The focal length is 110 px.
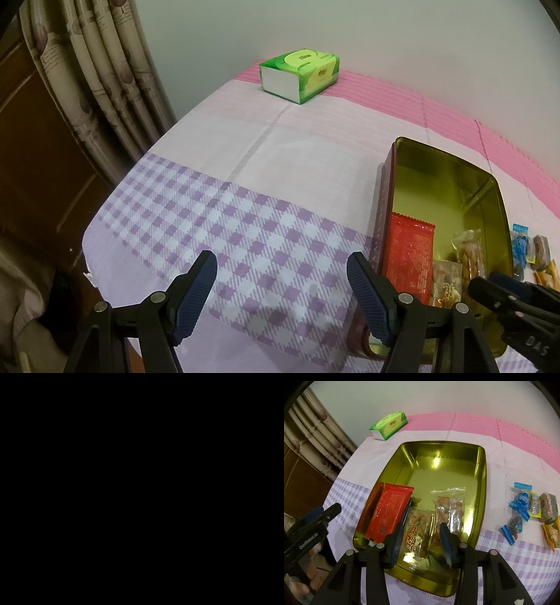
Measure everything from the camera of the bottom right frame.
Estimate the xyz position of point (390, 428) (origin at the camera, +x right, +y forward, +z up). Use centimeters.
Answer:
(-11.6, 31.7, 25.9)

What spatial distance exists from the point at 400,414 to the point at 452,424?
0.669 feet

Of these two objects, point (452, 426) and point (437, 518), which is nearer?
point (437, 518)

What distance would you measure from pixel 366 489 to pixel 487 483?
0.276m

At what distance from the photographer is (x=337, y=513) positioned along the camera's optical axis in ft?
0.425

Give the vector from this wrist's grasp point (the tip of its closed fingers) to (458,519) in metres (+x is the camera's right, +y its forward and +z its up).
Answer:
(0.051, 0.010, 0.007)

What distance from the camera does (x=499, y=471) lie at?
168 millimetres

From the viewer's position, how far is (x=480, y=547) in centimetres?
13.0

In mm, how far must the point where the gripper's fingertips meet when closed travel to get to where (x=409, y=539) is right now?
37

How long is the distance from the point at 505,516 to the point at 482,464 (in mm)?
100

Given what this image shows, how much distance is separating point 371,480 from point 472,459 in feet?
0.809

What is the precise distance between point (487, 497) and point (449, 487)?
7.3 centimetres

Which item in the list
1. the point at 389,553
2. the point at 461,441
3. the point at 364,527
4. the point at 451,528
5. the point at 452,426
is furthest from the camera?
the point at 452,426

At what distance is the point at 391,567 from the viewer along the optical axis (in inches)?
2.49

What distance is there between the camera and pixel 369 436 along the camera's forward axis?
0.423 meters

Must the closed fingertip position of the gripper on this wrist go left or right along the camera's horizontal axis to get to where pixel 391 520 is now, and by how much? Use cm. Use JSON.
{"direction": "left", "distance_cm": 4.9}

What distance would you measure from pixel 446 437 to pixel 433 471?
125 mm

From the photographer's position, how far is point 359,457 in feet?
1.137

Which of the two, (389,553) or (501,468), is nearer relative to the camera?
(389,553)

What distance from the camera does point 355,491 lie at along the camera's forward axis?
0.257 metres

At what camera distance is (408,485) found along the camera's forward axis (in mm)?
213

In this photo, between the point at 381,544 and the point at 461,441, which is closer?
the point at 381,544

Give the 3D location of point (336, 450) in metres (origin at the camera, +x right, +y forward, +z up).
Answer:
(-0.760, 0.645, 0.429)

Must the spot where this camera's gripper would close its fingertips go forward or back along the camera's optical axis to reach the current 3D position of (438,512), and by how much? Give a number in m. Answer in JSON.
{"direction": "forward", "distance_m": 0.021}

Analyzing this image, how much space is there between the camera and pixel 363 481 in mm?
264

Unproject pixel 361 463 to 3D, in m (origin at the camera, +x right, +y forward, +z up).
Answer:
(-0.210, 0.317, 0.122)

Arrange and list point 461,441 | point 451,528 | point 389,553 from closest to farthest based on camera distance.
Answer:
point 389,553
point 451,528
point 461,441
